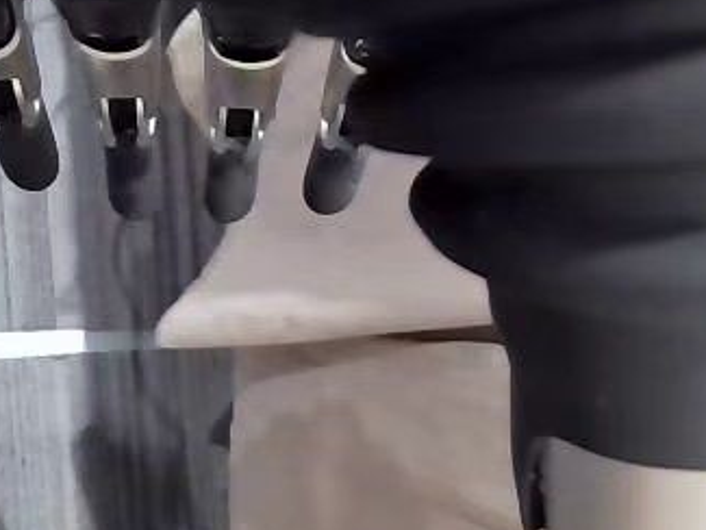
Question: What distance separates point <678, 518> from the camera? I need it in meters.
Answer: 0.068 metres

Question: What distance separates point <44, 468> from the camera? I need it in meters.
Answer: 0.561 metres

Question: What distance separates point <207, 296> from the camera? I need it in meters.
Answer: 0.367 metres

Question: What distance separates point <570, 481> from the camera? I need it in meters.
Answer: 0.074 metres

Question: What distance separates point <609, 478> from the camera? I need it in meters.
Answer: 0.070 metres

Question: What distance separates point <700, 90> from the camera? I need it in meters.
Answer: 0.048 metres

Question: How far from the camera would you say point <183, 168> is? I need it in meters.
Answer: 0.645 metres

